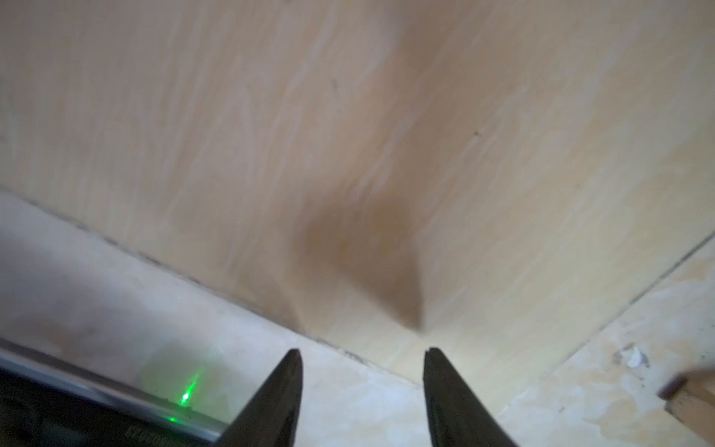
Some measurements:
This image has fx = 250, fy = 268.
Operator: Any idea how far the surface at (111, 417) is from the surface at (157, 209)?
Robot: That's roughly 10.6 centimetres.
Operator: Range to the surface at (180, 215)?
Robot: 8.8 centimetres from the camera.
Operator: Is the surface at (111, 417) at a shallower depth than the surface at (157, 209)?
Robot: nope
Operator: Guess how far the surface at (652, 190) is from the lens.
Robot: Close to 9.4 centimetres.
